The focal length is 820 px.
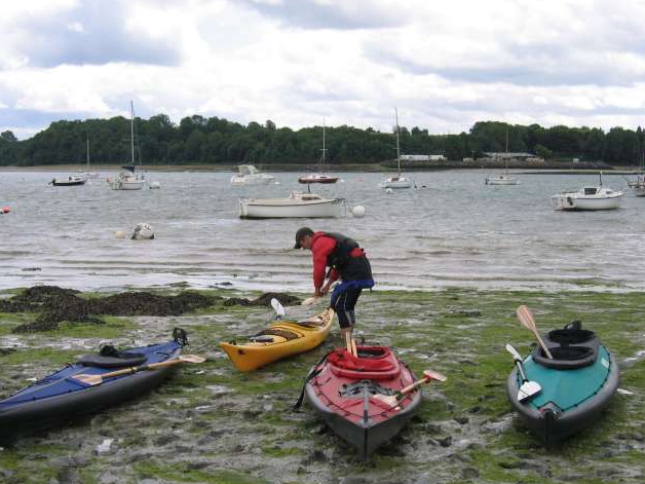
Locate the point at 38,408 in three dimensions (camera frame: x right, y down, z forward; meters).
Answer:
(-2.93, 1.72, 8.47)

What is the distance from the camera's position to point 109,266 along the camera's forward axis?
84.1 ft

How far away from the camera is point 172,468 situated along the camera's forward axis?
7.80 metres

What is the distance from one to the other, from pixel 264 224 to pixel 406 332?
1265 inches

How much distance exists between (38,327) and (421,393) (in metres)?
7.58

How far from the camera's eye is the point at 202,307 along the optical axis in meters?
16.3

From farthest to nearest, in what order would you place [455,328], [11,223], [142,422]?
[11,223] > [455,328] > [142,422]

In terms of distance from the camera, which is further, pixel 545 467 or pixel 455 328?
pixel 455 328

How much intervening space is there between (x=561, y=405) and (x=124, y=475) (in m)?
4.27

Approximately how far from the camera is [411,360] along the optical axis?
11.4 metres

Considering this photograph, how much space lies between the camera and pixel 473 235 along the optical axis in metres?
38.3

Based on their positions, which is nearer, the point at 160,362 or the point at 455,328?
the point at 160,362

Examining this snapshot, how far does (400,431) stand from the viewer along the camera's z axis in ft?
27.3

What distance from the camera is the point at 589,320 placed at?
1473 cm

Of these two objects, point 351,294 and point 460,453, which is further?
point 351,294

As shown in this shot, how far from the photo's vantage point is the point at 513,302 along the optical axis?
55.3 feet

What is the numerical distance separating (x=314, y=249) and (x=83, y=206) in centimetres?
6251

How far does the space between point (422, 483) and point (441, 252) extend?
23.3 m

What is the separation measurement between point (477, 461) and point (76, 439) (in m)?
4.11

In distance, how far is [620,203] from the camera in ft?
210

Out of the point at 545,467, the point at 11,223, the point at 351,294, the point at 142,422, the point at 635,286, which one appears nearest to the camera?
the point at 545,467

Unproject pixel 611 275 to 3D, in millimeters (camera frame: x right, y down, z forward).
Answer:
(8129, 954, 23059)

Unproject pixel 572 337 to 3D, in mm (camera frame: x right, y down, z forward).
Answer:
(3120, 1192, 10233)
